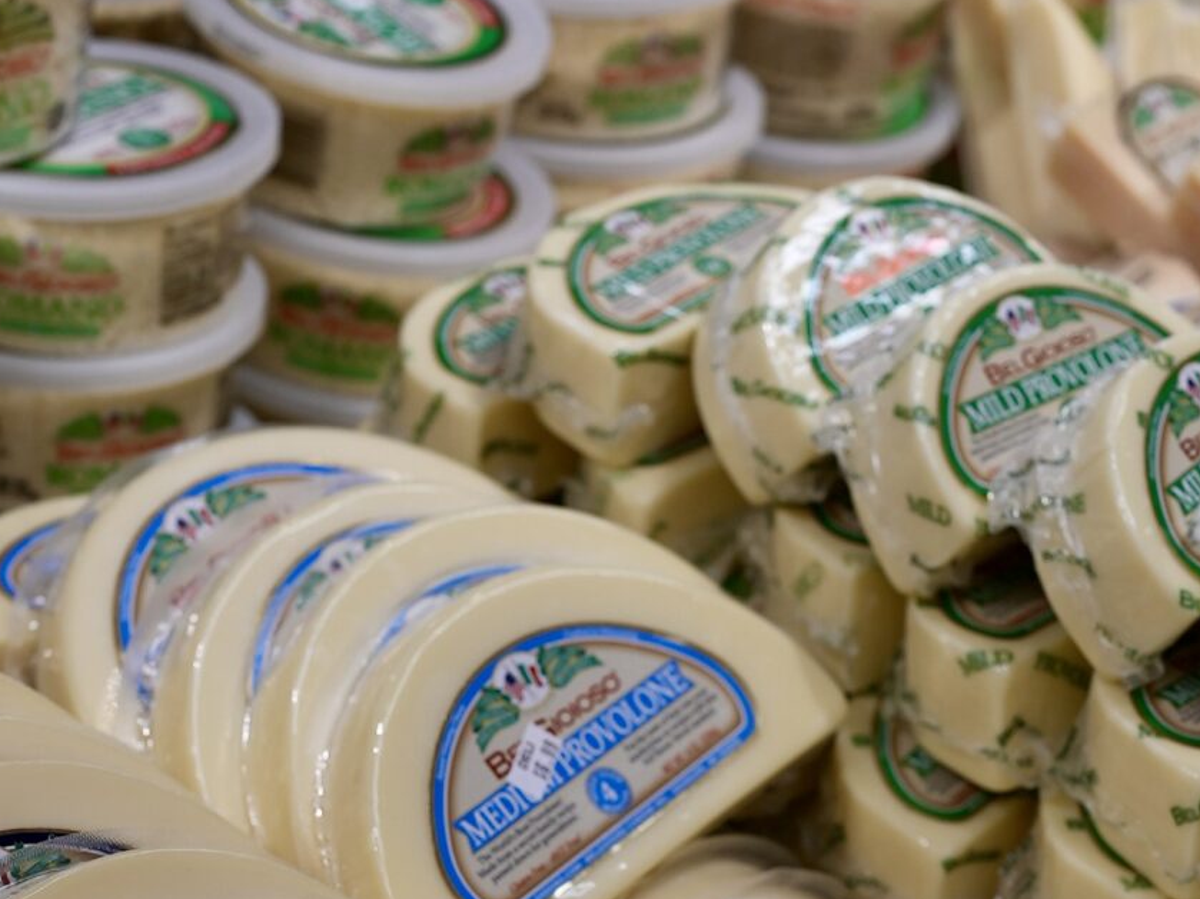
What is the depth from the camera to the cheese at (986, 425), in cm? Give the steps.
Edges: (1124, 286), (885, 575)
Physical span across the line of sight ≈ 11.3 cm
Span in pixels = √((1124 − 885)² + (575 − 286)²) = 375 px
Focal length ≈ 3560 px
Distance = focal length × physical span ÷ span in pixels = 3560 × 11.3 ÷ 375 = 107.3 cm
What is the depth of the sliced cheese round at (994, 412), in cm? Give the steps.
Edges: (1124, 286), (885, 575)
Physical span across the line of sight ≈ 11.3 cm
Span in pixels = √((1124 − 885)² + (575 − 286)²) = 375 px
Distance = focal length × physical span ÷ span in pixels = 3560 × 11.3 ÷ 375 = 107.3 cm
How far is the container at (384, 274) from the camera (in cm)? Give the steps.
Edges: (248, 222), (551, 220)
Physical span across the line of sight ≈ 10.0 cm
Span in pixels = √((551 − 248)² + (222 − 220)²) = 303 px
Distance = focal length × physical span ÷ span in pixels = 3560 × 10.0 ÷ 303 = 117.5 cm
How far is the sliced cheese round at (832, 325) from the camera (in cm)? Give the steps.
Edges: (988, 208), (729, 477)
Physical span across the line of sight ≈ 10.5 cm
Span in pixels = √((988 − 729)² + (477 − 208)²) = 373 px
Distance = focal length × physical span ÷ span in pixels = 3560 × 10.5 ÷ 373 = 100.2 cm
